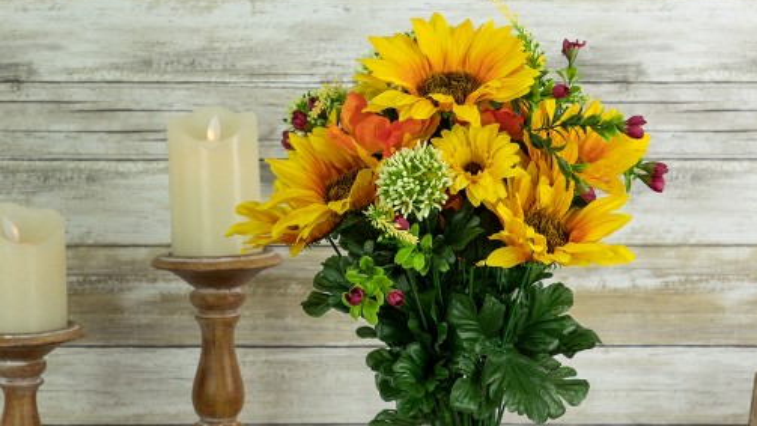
From the viewpoint of this photo, the cream pillar candle at [211, 179] is 183 cm away.
In reality, the cream pillar candle at [211, 179] is 8 cm wide.
A straight line from the artificial floral bush at [458, 223] to the cream pillar candle at [211, 179] would be 30 cm long.
Measured along its longest side, the cream pillar candle at [211, 179] is about 13 cm.
From the lens, the artificial floral bush is about 162 cm away.
